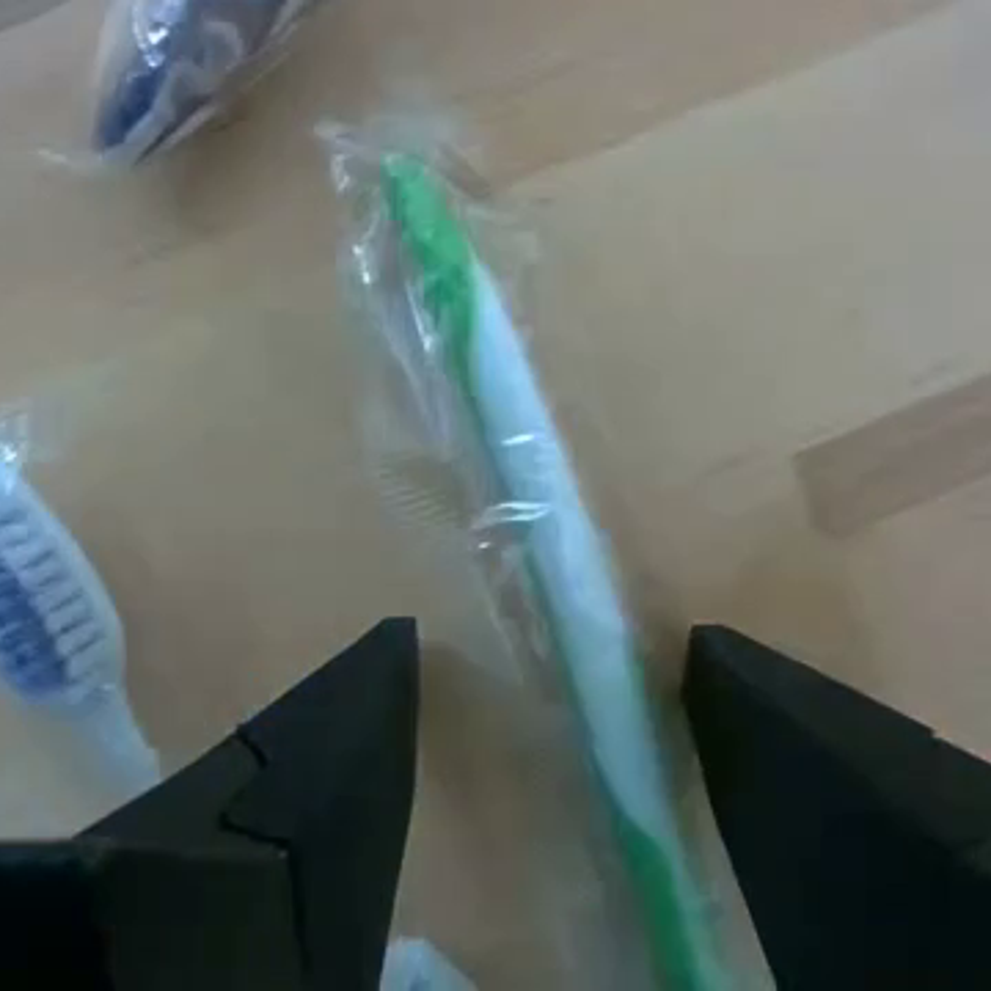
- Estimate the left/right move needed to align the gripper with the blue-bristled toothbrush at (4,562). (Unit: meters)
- Laterally, the blue-bristled toothbrush at (4,562) lies away from the gripper tips by 0.06 meters left.
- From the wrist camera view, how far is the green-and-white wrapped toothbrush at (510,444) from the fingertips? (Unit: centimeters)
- Measured from the fingertips, the green-and-white wrapped toothbrush at (510,444) is 3 centimeters away.
